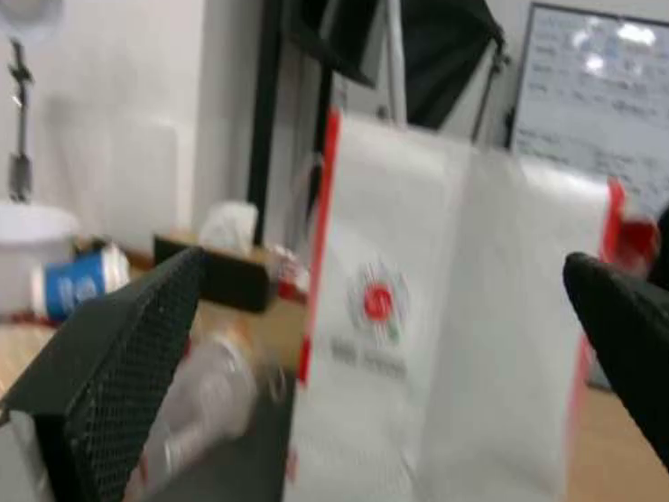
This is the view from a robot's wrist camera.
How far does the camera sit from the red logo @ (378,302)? 30.5 cm
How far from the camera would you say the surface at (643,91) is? 224.9 cm
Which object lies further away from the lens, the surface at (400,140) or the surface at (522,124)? The surface at (522,124)
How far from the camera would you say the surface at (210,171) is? 97.5 cm
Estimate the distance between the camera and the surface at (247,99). 105.6 cm
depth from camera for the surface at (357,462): 31.9 cm
